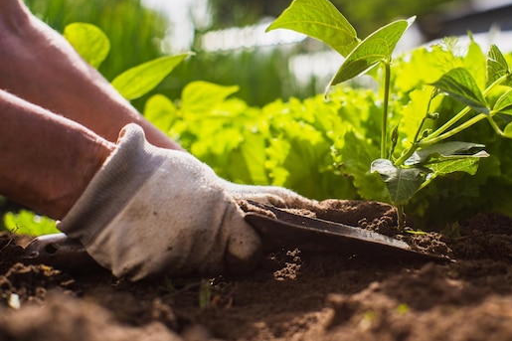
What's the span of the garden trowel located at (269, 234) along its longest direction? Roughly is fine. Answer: 31 cm
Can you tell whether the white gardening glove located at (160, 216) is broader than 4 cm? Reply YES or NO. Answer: YES
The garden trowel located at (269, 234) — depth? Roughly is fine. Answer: 75 cm
